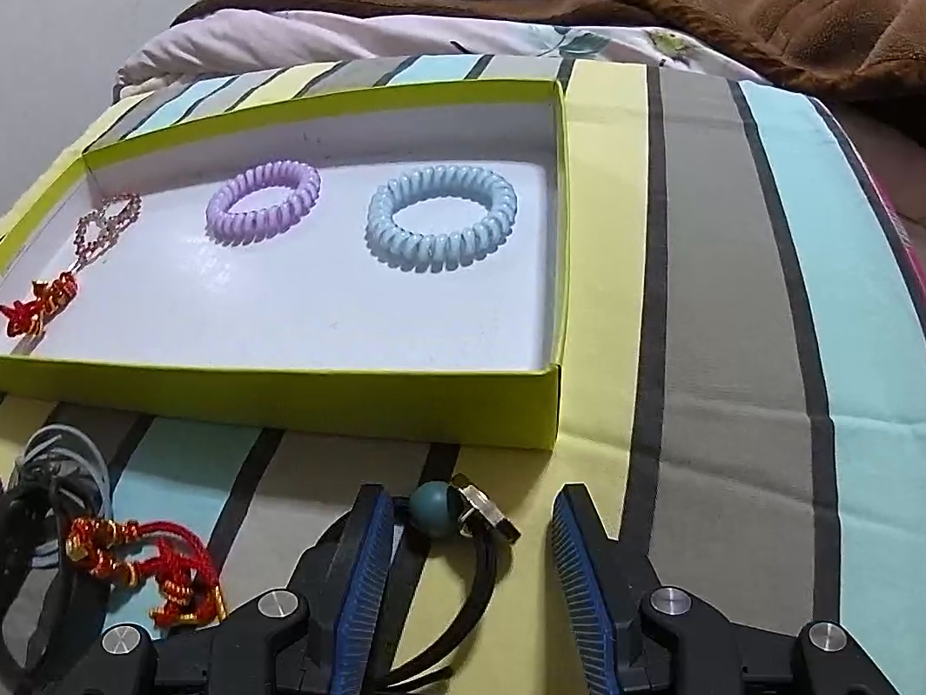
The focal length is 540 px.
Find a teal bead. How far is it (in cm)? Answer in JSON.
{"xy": [431, 516], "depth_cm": 11.9}
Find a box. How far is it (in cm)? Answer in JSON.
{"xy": [286, 331], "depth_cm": 16.9}
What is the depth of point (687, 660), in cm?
6.3
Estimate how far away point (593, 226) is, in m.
0.187
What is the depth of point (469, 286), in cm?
17.2
